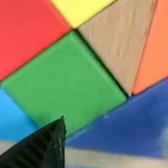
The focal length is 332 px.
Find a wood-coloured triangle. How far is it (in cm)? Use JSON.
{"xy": [122, 46], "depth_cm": 11.9}
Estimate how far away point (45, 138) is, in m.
0.119
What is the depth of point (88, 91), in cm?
12.8
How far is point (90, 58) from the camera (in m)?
0.122
